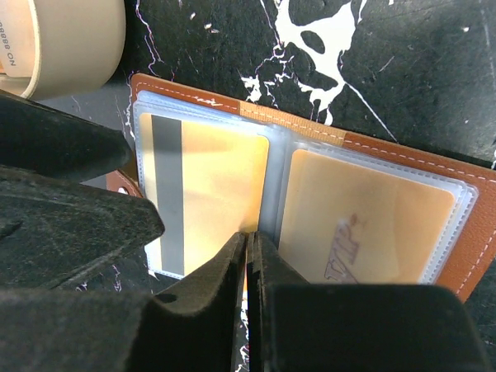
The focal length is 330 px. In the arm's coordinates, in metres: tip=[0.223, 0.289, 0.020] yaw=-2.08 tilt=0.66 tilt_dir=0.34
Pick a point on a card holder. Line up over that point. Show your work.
Card holder: at (483, 201)
Going straight down, the gripper lands at: (247, 237)
Offset right in the image ≈ 0.084 m
Offset up in the image ≈ 0.037 m
Image right, in the arm's axes = (cos(yaw), sin(yaw)) = (cos(-2.08), sin(-2.08)) = (-0.487, -0.873)
Image up, in the arm's axes = (-sin(yaw), cos(yaw)) = (0.873, -0.487)
Move = offset right × image right + offset up × image up = 0.084 × (-0.487, -0.873) + 0.037 × (0.873, -0.487) = (-0.009, -0.091) m
New position = tip + move = (0.223, 0.289) + (-0.009, -0.091) = (0.214, 0.198) m
Length of the move = √((-0.009)² + (-0.091)²) = 0.091 m
Lined up to begin with (within 0.02 m)? 0.091 ≥ 0.02, so no
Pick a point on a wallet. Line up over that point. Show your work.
Wallet: at (356, 208)
Going straight down, the gripper lands at: (247, 237)
Offset right in the image ≈ 0.046 m
Offset up in the image ≈ 0.026 m
Image right, in the arm's axes = (cos(yaw), sin(yaw)) = (cos(-2.08), sin(-2.08)) = (-0.487, -0.873)
Image up, in the arm's axes = (-sin(yaw), cos(yaw)) = (0.873, -0.487)
Move = offset right × image right + offset up × image up = 0.046 × (-0.487, -0.873) + 0.026 × (0.873, -0.487) = (0.000, -0.053) m
New position = tip + move = (0.223, 0.289) + (0.000, -0.053) = (0.223, 0.236) m
Length of the move = √(0.000² + (-0.053)²) = 0.053 m
Lined up to begin with (within 0.02 m)? 0.053 ≥ 0.02, so no
